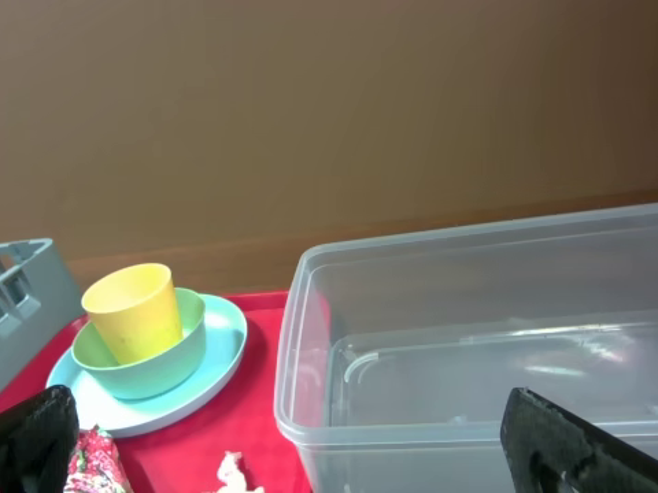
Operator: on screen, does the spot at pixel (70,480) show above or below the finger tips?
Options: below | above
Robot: below
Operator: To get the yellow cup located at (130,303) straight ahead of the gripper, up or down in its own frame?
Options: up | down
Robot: down
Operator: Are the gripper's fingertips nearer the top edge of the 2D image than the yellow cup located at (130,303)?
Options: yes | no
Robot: no
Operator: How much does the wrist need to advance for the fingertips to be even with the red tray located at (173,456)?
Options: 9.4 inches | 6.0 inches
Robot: 6.0 inches
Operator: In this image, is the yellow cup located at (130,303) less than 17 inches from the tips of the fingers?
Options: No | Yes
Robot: Yes
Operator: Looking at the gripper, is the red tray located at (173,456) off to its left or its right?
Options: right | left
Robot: left
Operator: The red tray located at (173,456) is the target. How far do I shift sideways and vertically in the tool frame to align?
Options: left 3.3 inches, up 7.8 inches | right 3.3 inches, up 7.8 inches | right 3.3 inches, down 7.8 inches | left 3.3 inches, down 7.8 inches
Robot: left 3.3 inches, down 7.8 inches
